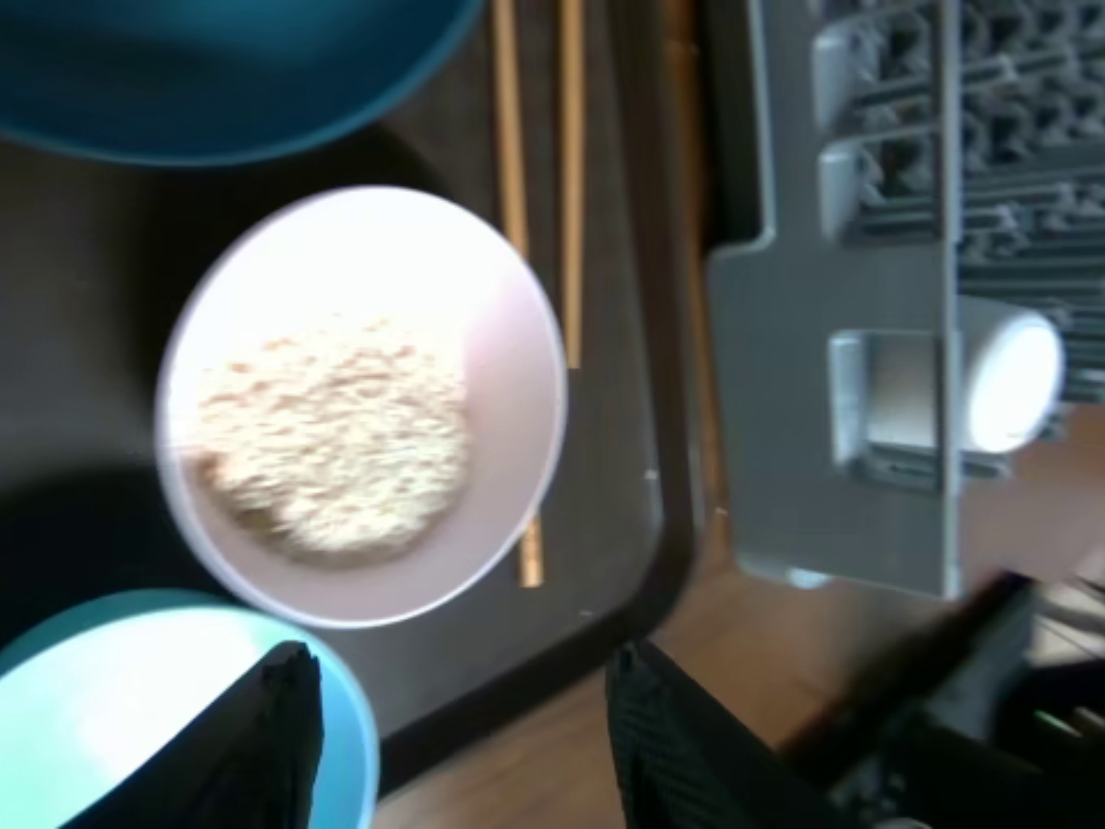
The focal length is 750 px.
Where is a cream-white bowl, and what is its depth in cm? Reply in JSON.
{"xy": [369, 249], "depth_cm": 21.9}
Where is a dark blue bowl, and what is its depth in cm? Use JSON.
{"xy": [155, 81], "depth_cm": 19.5}
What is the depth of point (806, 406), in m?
0.310
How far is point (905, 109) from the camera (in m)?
0.252
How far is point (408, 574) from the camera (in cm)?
22.5
